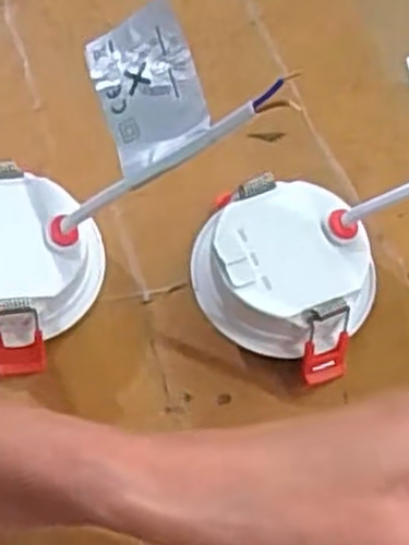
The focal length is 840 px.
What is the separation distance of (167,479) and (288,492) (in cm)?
3.5

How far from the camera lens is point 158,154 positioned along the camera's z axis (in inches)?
11.75

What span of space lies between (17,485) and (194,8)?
24.0 cm

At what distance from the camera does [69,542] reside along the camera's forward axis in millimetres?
315

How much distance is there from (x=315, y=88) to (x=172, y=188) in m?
0.08

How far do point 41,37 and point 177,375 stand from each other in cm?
17.8

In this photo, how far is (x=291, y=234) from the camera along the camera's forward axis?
1.051 ft

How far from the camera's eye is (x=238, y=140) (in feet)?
1.22

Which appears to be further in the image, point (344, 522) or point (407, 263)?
point (407, 263)

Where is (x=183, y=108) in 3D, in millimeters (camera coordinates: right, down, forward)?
(-7, -56, 296)

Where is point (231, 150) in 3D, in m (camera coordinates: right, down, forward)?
(0.012, -0.053, 0.374)

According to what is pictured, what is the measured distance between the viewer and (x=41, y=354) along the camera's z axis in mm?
341

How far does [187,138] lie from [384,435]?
123 millimetres

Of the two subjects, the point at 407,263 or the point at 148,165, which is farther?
the point at 407,263

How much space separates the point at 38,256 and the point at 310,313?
0.349ft

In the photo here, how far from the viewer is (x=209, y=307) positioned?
326mm

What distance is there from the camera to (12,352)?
339 mm

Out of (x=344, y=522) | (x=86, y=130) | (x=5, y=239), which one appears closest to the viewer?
(x=344, y=522)

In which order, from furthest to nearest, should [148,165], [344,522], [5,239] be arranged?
[5,239] > [148,165] > [344,522]

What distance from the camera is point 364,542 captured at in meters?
0.22

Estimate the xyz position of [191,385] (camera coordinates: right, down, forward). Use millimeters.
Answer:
(-5, 45, 335)

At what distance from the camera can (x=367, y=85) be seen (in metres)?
0.37

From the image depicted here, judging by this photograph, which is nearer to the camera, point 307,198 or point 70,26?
point 307,198
